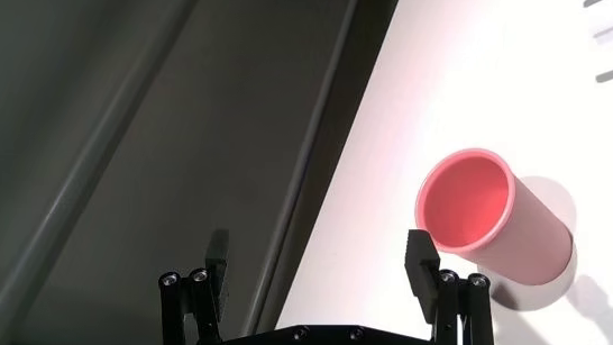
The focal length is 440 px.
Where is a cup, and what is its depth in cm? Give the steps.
Pixel: (478, 214)
Edges: (434, 166), (544, 282)
Size in pixels = √((544 − 434)² + (282 − 166)²) = 160 px
Real size ≈ 9.6 cm
Depth = focal length × real size ÷ size in pixels = 440 × 9.6 ÷ 160 = 26.4 cm
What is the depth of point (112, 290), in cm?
77.1
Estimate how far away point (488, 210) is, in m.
0.293
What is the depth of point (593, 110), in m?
0.310
